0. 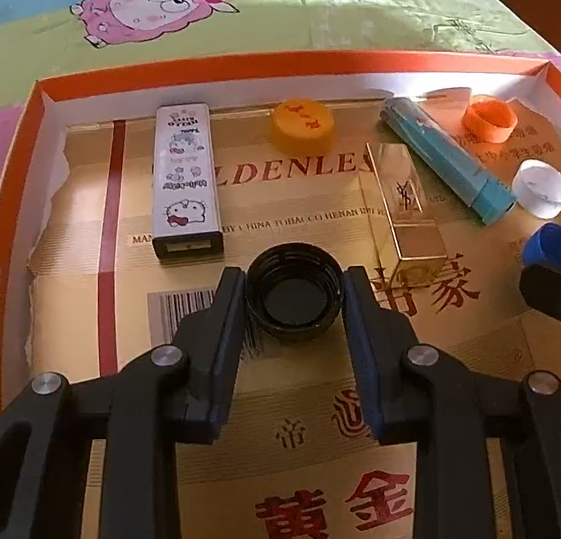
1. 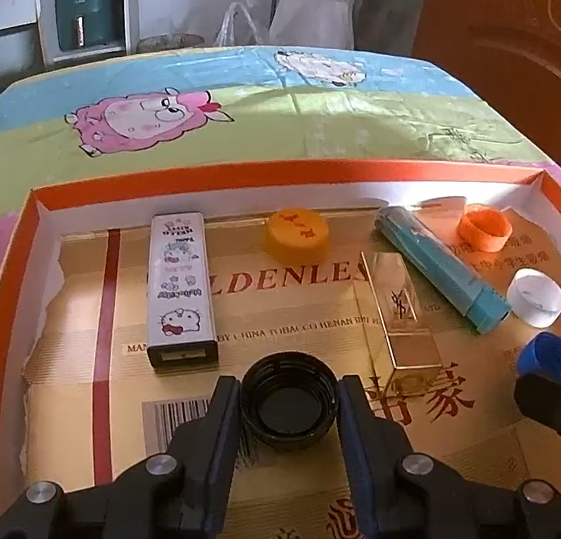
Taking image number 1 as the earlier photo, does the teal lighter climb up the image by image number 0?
yes
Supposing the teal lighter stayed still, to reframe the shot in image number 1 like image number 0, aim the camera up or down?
down
